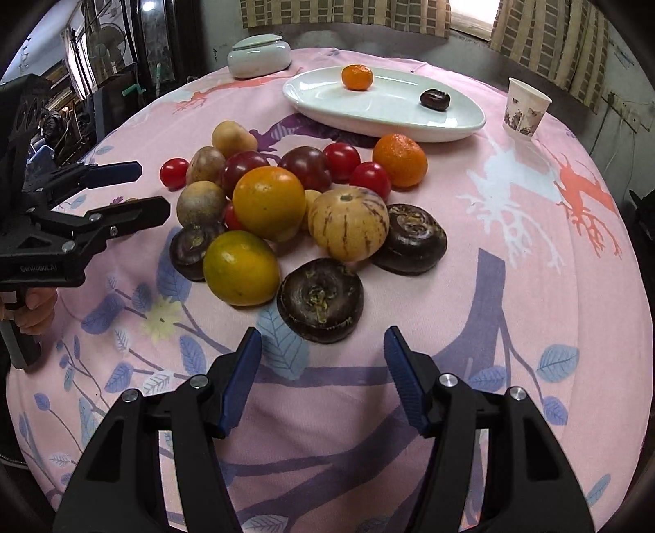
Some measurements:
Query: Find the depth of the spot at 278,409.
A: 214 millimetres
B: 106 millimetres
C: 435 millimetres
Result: B
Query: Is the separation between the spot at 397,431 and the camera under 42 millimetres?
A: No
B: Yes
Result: A
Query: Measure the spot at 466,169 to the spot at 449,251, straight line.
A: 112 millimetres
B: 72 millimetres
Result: A
